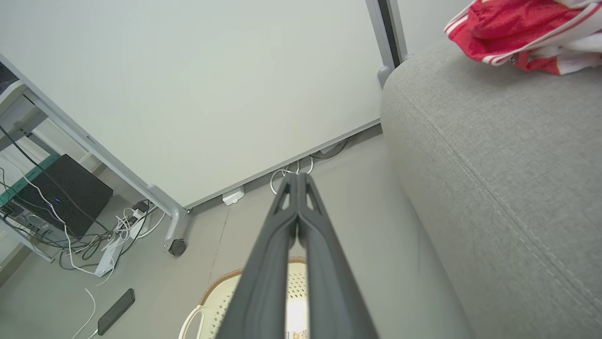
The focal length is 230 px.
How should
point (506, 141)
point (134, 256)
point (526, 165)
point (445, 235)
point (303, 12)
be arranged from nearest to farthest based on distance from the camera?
point (526, 165)
point (506, 141)
point (445, 235)
point (303, 12)
point (134, 256)

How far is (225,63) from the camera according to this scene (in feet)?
2.15

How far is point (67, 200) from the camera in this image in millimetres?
1566

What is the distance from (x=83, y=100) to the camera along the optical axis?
2.265 feet

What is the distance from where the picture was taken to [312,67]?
0.68 metres

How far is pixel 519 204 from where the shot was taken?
173 mm

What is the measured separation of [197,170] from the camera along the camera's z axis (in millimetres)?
886

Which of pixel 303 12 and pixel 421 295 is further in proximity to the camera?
pixel 303 12

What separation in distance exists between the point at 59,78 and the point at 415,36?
41.40 inches

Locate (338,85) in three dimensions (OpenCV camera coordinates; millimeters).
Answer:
(124, -257, 720)

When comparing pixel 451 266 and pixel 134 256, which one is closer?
pixel 451 266

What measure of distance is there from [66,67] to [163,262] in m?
0.75

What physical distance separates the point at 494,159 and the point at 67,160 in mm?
2433

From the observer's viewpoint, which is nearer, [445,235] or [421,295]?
[445,235]

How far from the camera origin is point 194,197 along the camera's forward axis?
979 millimetres

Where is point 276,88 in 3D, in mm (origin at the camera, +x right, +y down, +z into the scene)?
(-70, -246, 710)

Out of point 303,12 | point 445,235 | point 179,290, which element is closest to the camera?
point 445,235

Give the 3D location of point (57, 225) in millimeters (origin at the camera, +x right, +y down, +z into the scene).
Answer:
(-1548, 369, 1392)

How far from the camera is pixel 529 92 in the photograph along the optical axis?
0.22 metres

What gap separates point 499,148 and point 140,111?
2.897 feet

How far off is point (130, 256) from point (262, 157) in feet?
2.77

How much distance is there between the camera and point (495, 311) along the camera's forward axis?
0.610 feet

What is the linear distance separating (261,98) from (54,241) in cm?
191.8
